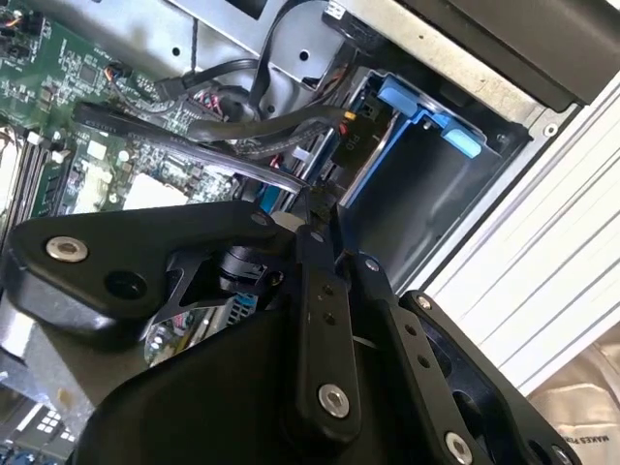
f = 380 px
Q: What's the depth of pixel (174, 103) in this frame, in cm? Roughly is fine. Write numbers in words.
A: twenty-nine centimetres
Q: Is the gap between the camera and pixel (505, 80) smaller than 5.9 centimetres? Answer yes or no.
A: no
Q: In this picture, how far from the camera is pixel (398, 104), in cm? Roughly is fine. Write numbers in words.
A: fifteen centimetres
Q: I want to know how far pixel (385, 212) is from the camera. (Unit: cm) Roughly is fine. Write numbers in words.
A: twenty-five centimetres
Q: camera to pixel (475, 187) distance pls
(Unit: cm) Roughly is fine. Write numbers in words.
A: eighteen centimetres
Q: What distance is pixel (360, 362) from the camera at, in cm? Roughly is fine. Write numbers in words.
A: eight centimetres
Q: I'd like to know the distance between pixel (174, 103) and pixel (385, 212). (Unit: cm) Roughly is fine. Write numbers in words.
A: eighteen centimetres
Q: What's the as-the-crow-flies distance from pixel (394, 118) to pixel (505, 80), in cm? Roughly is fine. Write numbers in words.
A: four centimetres
